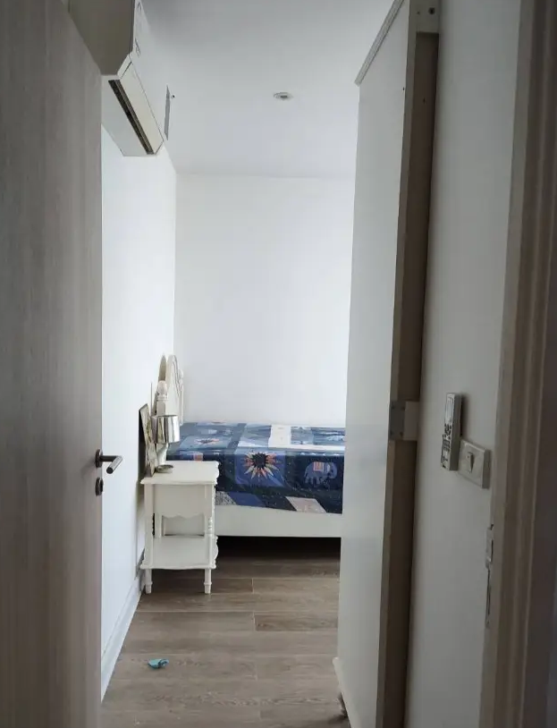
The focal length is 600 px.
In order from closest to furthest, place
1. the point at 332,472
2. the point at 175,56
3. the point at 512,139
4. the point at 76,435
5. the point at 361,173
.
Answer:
the point at 512,139 → the point at 76,435 → the point at 361,173 → the point at 175,56 → the point at 332,472

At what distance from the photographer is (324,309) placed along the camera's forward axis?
188 inches

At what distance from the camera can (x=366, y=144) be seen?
1.85 metres

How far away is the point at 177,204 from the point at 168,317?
0.96 metres

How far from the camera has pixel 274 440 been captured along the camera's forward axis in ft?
12.7

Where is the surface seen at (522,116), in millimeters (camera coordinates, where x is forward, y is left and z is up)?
(837, -332, 336)

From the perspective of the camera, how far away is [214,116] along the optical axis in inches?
130

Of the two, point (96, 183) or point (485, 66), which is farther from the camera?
point (96, 183)

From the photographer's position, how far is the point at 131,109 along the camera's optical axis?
2045mm

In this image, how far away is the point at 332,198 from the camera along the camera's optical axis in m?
4.75

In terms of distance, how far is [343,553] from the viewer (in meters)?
2.06

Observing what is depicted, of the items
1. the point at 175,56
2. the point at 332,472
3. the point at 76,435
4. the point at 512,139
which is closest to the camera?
the point at 512,139

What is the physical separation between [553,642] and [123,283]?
84.2 inches

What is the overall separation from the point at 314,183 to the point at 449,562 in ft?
13.1

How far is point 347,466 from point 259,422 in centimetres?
269

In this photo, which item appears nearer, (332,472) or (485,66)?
(485,66)

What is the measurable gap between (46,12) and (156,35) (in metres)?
1.31

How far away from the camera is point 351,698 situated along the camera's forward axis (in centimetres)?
182

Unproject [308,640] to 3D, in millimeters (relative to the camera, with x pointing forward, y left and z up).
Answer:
(2519, -126, -1190)

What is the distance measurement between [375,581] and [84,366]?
943 mm

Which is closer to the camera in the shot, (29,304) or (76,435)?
(29,304)

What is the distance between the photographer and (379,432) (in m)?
1.55

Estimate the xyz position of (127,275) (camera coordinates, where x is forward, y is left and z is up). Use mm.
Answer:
(2674, 680, 398)
